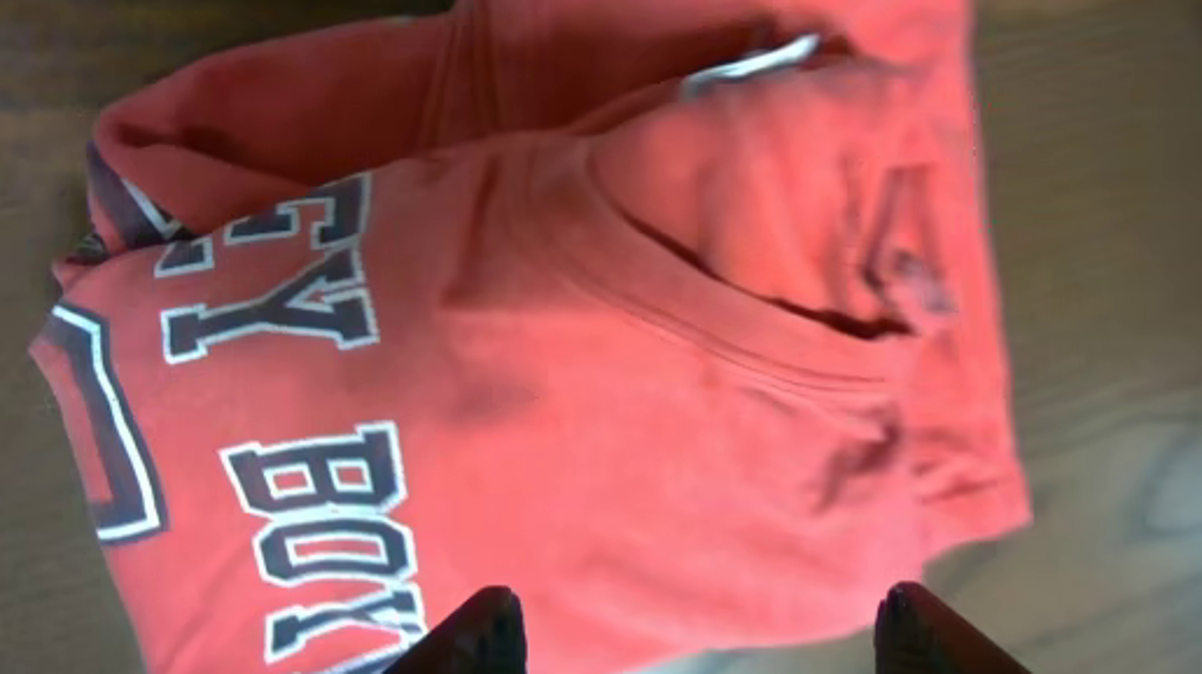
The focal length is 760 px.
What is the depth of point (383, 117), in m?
0.201
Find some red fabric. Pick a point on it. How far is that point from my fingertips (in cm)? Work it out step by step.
Where the fingertips would meet: pixel (697, 623), depth ≈ 9.5 cm
Red fabric: pixel (664, 381), depth ≈ 19.1 cm
Forward = object depth − fingertip depth = 19.1 − 9.5 = 9.6 cm
Right of the fingertips ≈ -0.9 cm
Down from the fingertips ≈ -2.7 cm
Straight-line distance = √(forward² + right² + down²) = √(9.6² + (-0.9)² + (-2.7)²) = 10.0 cm
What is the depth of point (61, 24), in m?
0.181
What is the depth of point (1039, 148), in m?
0.289
